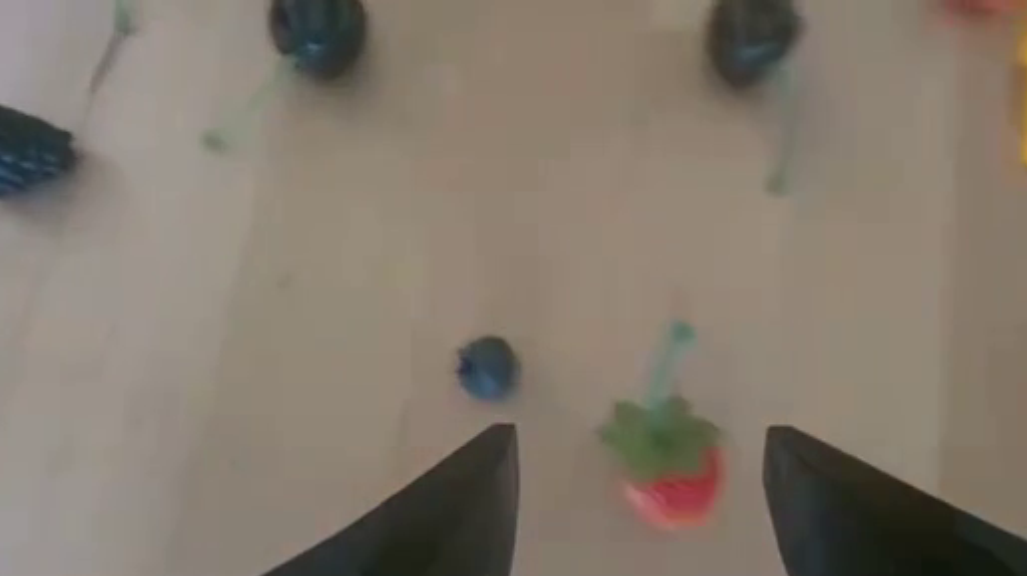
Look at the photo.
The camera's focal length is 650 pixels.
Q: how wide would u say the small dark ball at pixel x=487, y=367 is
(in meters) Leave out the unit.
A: 0.015
